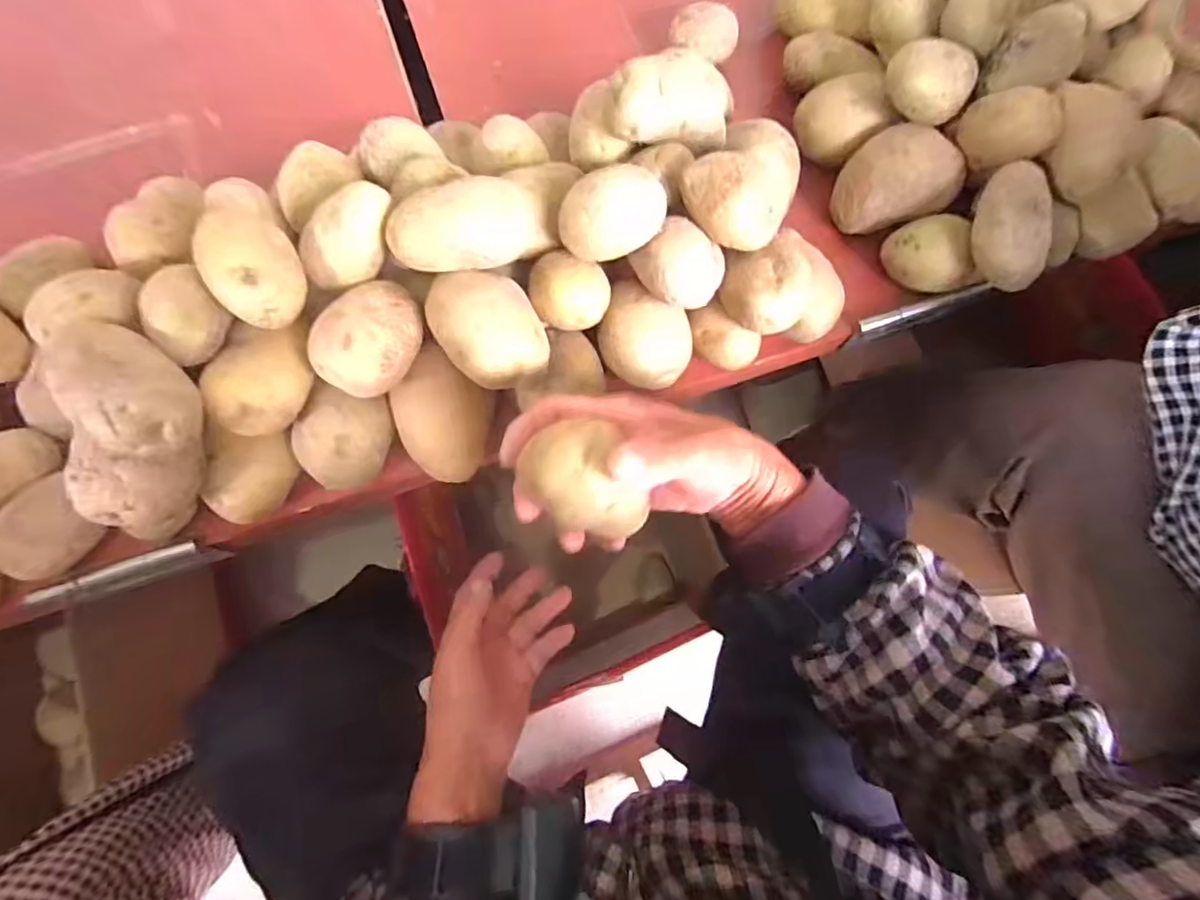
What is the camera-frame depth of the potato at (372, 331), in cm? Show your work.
Edge pixels: (371, 280), (371, 398)
Actual span across the line of sight ≈ 6.6 cm
Span in pixels = 398 − 280 = 118 px
Focal length ≈ 560 px
Distance from the camera = focal length × actual span ÷ span in pixels = 560 × 6.6 ÷ 118 = 31.3 cm
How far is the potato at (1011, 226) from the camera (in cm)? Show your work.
Edge pixels: (1015, 161), (1008, 292)
Actual span across the line of sight ≈ 8.3 cm
Span in pixels = √((1015 − 1008)² + (292 − 161)²) = 131 px
Distance from the camera = focal length × actual span ÷ span in pixels = 560 × 8.3 ÷ 131 = 35.5 cm
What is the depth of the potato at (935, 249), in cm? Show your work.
Edge pixels: (879, 254), (971, 254)
Actual span across the line of sight ≈ 6.4 cm
Span in pixels = 971 − 879 = 92 px
Distance from the camera = focal length × actual span ÷ span in pixels = 560 × 6.4 ÷ 92 = 39.0 cm
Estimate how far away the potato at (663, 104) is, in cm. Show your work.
Edge pixels: (611, 103), (732, 103)
Actual span across the line of sight ≈ 7.1 cm
Span in pixels = 732 − 611 = 121 px
Distance from the camera = focal length × actual span ÷ span in pixels = 560 × 7.1 ÷ 121 = 32.9 cm
